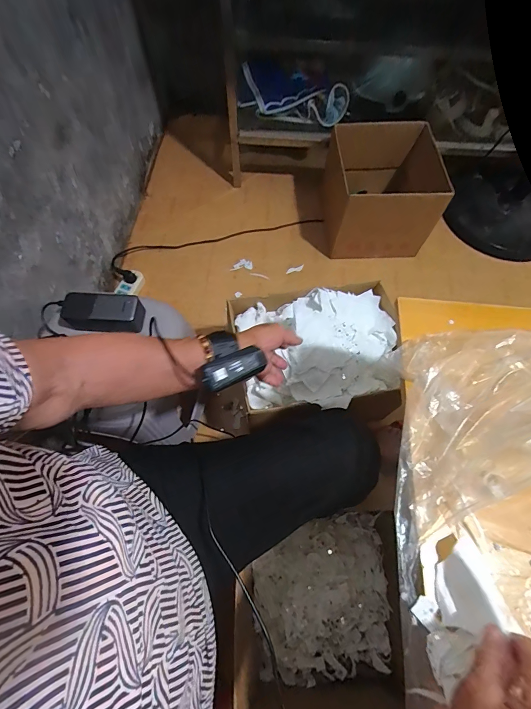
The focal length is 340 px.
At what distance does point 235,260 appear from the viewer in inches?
40.70

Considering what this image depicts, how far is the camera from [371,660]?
22.25 inches

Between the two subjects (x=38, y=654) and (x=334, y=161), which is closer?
(x=38, y=654)

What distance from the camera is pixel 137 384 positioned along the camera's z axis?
14.59 inches

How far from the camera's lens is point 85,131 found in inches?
31.64

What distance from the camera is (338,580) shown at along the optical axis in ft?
1.831

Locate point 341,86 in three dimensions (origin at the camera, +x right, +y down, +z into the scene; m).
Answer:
(0.200, -0.703, 0.903)

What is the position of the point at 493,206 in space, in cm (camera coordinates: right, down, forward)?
(70.5, -45.8, 106.0)

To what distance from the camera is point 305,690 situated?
0.536 m

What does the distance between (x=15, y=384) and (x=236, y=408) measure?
65.8 cm

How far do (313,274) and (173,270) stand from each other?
0.423m

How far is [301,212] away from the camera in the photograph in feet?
3.718

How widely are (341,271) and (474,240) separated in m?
0.446

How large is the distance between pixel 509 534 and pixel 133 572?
33.1 cm

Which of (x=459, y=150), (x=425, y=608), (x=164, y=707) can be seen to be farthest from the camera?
(x=459, y=150)

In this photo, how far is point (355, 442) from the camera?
399mm

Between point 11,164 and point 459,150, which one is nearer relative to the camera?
point 11,164

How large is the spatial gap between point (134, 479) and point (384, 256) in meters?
0.935

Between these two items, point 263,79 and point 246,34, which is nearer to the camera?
point 246,34

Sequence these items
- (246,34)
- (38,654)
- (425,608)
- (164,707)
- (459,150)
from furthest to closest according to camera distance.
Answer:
1. (459,150)
2. (246,34)
3. (425,608)
4. (164,707)
5. (38,654)

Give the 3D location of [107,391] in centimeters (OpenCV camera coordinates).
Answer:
(-16.3, 3.8, 35.4)

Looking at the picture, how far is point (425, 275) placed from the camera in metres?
1.064

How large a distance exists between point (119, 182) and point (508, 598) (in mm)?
1153
